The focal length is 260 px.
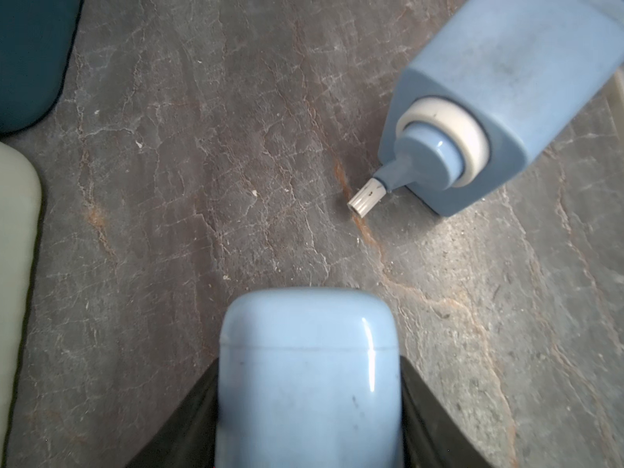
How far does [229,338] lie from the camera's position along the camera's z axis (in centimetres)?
7.1

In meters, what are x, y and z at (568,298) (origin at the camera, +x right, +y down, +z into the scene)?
(0.133, 0.031, 0.140)

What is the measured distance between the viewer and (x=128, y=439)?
0.146 m

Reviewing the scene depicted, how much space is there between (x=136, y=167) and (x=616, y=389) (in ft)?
0.970

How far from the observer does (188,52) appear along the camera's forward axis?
19.4 centimetres

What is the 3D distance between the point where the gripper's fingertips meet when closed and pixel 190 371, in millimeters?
90

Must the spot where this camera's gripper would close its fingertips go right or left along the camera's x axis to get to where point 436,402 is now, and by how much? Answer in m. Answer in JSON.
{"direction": "right", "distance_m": 0.031}

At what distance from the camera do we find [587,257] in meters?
0.143

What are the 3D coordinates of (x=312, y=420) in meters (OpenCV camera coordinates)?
(0.000, 0.041, 0.063)

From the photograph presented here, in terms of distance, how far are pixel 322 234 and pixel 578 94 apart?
0.116 metres

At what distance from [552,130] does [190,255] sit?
0.178 meters

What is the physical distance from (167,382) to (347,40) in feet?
0.775

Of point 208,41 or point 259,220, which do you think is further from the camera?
point 208,41

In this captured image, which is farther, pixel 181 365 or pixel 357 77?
pixel 357 77

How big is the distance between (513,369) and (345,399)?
0.120 m

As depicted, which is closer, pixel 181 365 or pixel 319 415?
pixel 319 415

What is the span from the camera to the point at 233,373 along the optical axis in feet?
0.223

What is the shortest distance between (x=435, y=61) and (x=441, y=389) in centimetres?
14.1

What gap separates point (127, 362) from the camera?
0.154 meters

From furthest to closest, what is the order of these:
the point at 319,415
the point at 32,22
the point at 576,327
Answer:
the point at 32,22 → the point at 576,327 → the point at 319,415

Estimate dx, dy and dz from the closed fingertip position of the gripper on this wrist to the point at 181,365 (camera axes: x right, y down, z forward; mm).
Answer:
(-73, 23, 55)

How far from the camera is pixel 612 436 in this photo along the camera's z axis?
5.03 inches

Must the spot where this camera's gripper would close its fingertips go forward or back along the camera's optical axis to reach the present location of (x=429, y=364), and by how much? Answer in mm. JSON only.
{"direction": "forward", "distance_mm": 43}

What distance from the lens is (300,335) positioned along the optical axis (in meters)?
0.068

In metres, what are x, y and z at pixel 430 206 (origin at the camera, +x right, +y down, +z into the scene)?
(0.069, -0.015, 0.155)

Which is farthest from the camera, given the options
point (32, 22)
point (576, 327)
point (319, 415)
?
point (32, 22)

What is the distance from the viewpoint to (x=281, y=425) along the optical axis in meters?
0.063
